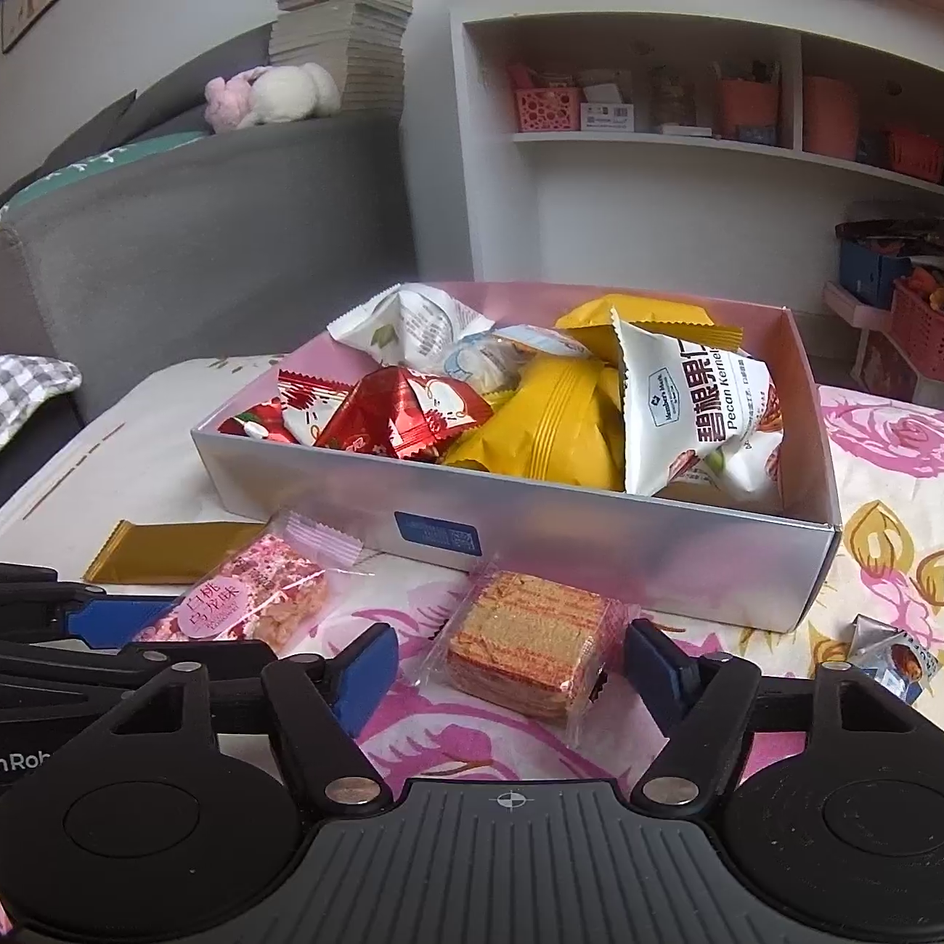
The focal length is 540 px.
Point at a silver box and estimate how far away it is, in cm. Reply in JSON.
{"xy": [585, 538], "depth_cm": 16.1}
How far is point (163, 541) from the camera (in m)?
0.215
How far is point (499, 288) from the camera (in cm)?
32.3
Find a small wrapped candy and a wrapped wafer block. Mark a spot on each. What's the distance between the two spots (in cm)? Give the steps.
Small wrapped candy: at (890, 654), depth ≈ 12.7 cm
Wrapped wafer block: at (527, 647), depth ≈ 14.1 cm
Offset in the image plane ≈ 10.8 cm
Depth offset = 14.1 − 12.7 = 1.4 cm
Straight-line distance = √(offset in the image plane² + depth offset²) = √(10.8² + 1.4²) = 10.9 cm
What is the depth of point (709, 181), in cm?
88.3
